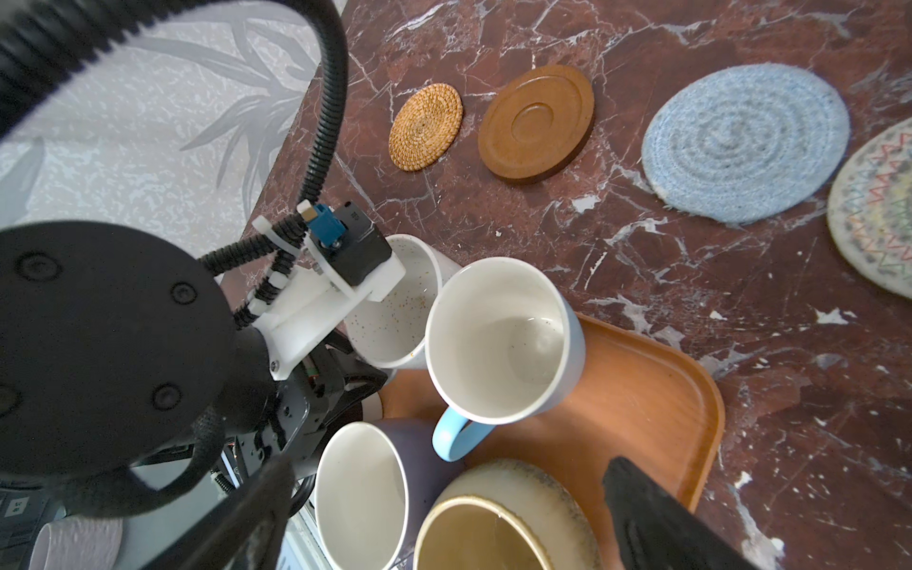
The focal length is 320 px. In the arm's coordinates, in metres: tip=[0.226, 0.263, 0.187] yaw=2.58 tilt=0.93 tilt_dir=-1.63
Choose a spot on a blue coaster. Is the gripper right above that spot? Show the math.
Blue coaster: pixel (745, 143)
Going straight down, the gripper lands at: (570, 426)
Error right in the picture ≈ 0.135 m
Error up in the picture ≈ 0.171 m
Picture right, in the arm's axes = (cos(yaw), sin(yaw)) = (cos(2.58), sin(2.58)) = (-0.846, 0.533)
Picture up, in the arm's axes = (-sin(yaw), cos(yaw)) = (-0.533, -0.846)
Move = error right × picture right + error up × picture up = 0.135 × (-0.846, 0.533) + 0.171 × (-0.533, -0.846) = (-0.205, -0.073) m
Goal = tip + move = (0.226, 0.263) + (-0.205, -0.073) = (0.021, 0.190) m
Length of the move = √((-0.205)² + (-0.073)²) = 0.218 m
Lined up (within 0.02 m)? 0.218 ≥ 0.02, so no
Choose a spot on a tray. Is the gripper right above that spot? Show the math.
Tray: pixel (641, 390)
Going straight down, the gripper lands at: (570, 426)
Error right in the picture ≈ 0.049 m
Error up in the picture ≈ 0.023 m
Picture right, in the arm's axes = (cos(yaw), sin(yaw)) = (cos(2.58), sin(2.58)) = (-0.846, 0.533)
Picture up, in the arm's axes = (-sin(yaw), cos(yaw)) = (-0.533, -0.846)
Move = error right × picture right + error up × picture up = 0.049 × (-0.846, 0.533) + 0.023 × (-0.533, -0.846) = (-0.054, 0.007) m
Goal = tip + move = (0.226, 0.263) + (-0.054, 0.007) = (0.172, 0.270) m
Length of the move = √((-0.054)² + 0.007²) = 0.054 m
Lined up (within 0.02 m)? 0.054 ≥ 0.02, so no
